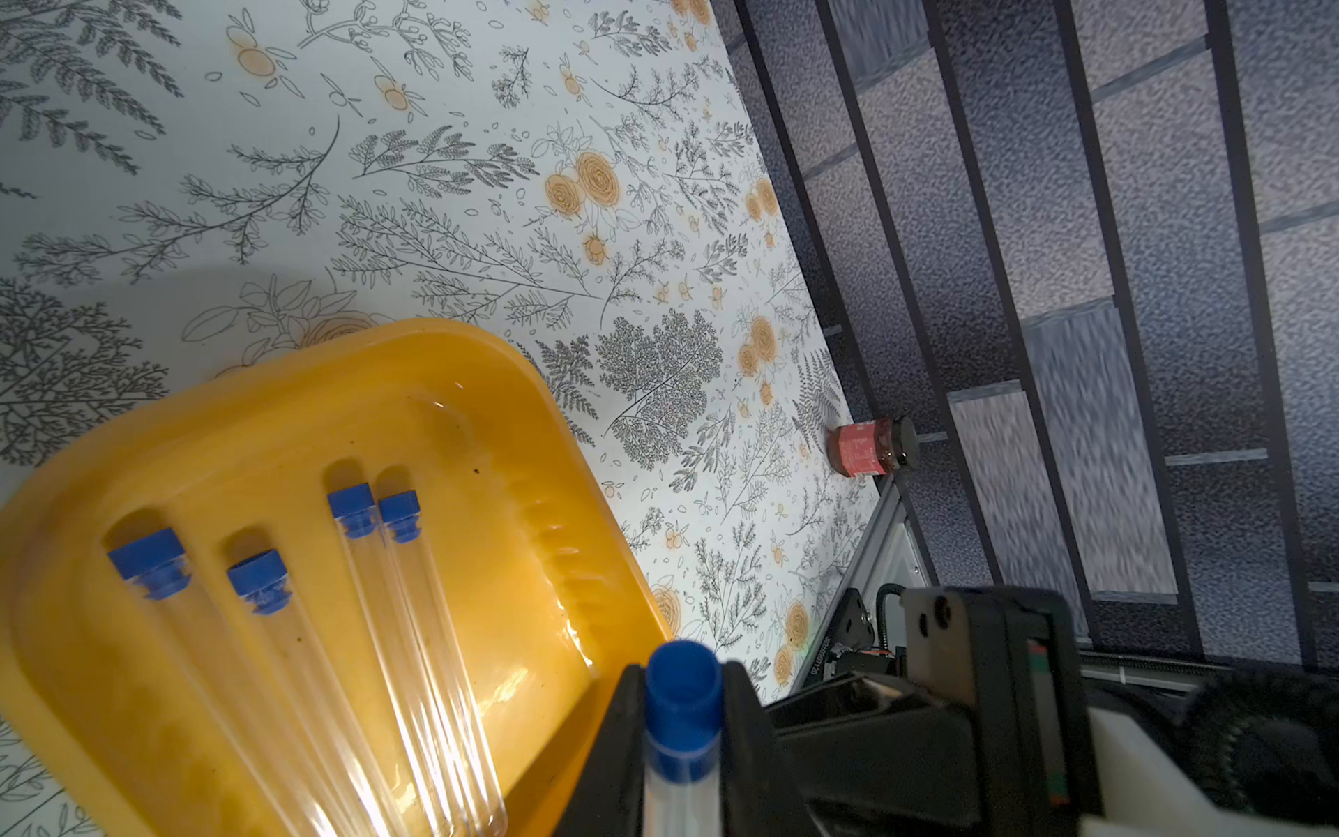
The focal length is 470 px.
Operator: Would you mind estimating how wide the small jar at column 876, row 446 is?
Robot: 54 mm
